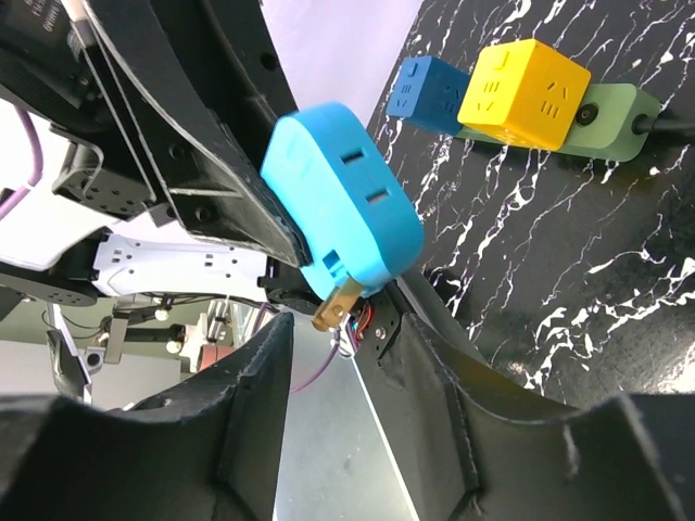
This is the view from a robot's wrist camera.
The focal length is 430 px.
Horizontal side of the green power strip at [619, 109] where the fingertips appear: left
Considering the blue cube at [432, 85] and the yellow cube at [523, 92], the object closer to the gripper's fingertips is the yellow cube.
